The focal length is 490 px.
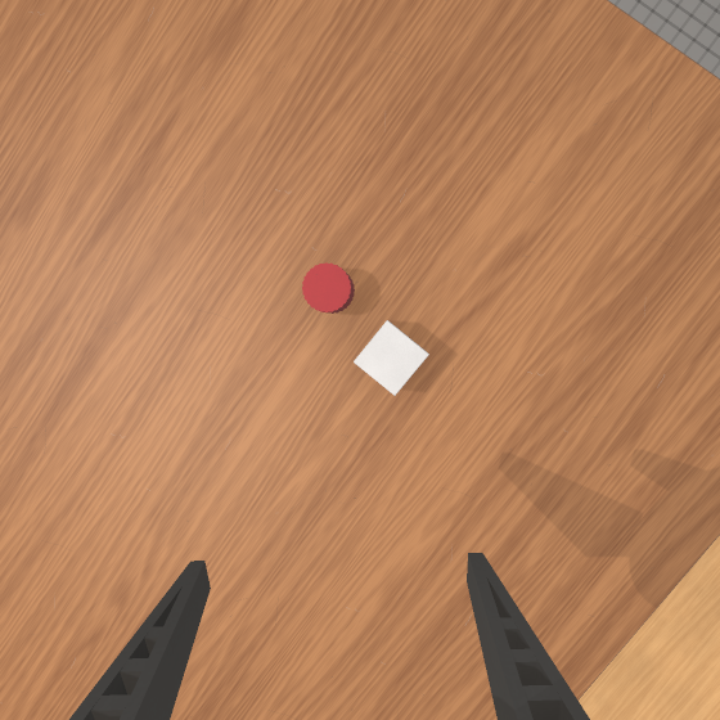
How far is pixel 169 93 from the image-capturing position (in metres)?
0.27

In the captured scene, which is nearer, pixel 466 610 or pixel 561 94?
pixel 561 94

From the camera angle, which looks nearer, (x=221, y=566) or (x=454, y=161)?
(x=454, y=161)

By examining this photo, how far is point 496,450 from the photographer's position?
0.903ft

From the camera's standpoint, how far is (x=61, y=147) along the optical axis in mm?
281

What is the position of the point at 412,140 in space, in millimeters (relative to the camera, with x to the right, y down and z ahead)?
(28, -118, 266)

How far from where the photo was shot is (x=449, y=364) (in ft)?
0.90

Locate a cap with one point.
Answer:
(328, 288)

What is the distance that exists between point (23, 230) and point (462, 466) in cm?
28.6

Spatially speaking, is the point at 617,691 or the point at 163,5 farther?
the point at 617,691

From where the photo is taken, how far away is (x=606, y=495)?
27.2 centimetres

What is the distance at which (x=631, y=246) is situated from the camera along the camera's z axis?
0.26m

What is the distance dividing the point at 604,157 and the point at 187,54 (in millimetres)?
232

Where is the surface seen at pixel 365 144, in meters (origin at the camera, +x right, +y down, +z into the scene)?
(0.003, -0.117, 0.268)

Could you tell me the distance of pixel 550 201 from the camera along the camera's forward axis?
0.26m

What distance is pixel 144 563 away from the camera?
11.63 inches

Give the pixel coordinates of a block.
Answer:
[391,358]

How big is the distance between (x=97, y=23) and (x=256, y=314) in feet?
0.60

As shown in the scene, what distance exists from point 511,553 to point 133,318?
0.25 m
